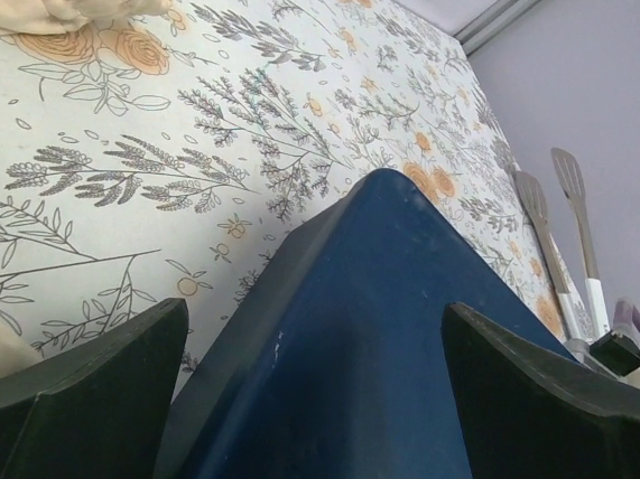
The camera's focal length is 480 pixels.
- What's the z-distance of pixel 523,366 from the camera? Report lengths in mm. No need to be exact.
= 94
- Guess how far pixel 527,93 is from the lens. Report lengths in mm. No need to be exact.
= 618
- How far away does pixel 351,229 sit from the point where this was shot? Report lengths in mm. No need to be exact.
= 171
- How far does the camera sit from pixel 473,440? Report lengths in mm. No need to be exact.
= 122
